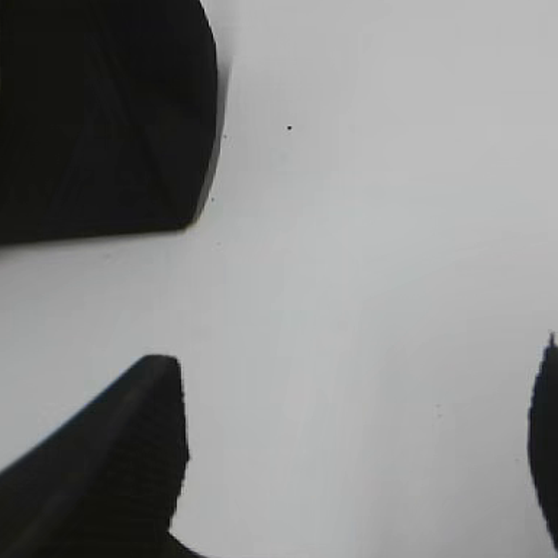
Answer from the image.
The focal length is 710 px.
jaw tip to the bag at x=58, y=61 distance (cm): 30.3
